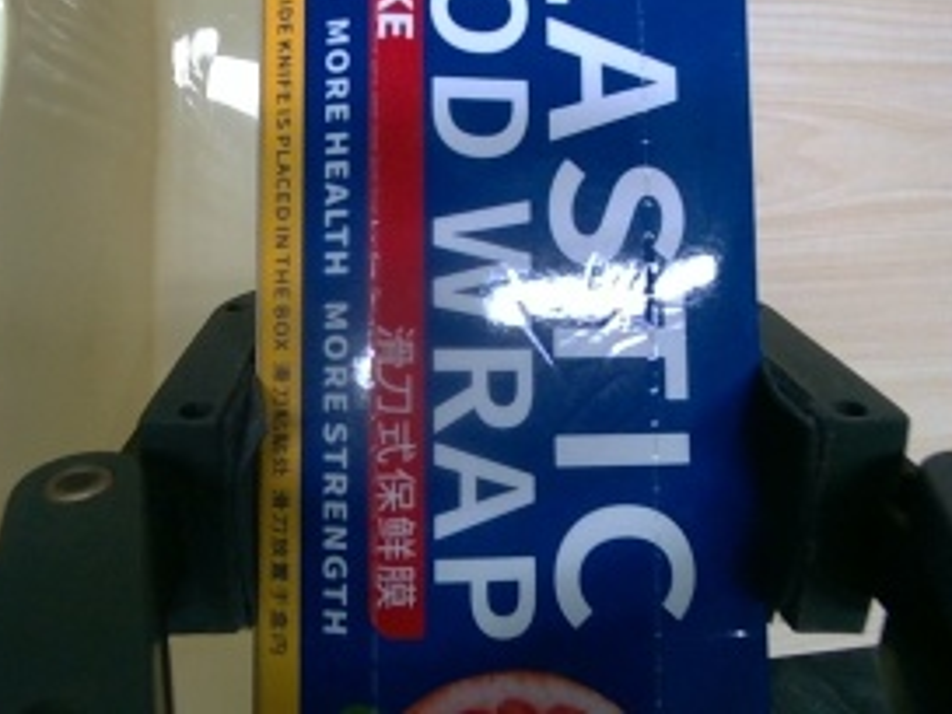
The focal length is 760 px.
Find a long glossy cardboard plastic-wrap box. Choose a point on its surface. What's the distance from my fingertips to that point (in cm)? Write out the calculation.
Where the fingertips would meet: pixel (478, 337), depth ~ 11.2 cm
Long glossy cardboard plastic-wrap box: pixel (509, 348), depth ~ 8.1 cm
Forward = object depth - fingertip depth = 8.1 - 11.2 = -3.1 cm
Right of the fingertips ~ 0.0 cm
Down from the fingertips ~ -0.1 cm
Straight-line distance = sqrt(forward**2 + right**2 + down**2) = sqrt((-3.1)**2 + 0.0**2 + (-0.1)**2) = 3.1 cm
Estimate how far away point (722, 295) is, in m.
0.08
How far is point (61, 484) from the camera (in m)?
0.07
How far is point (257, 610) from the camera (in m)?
0.08
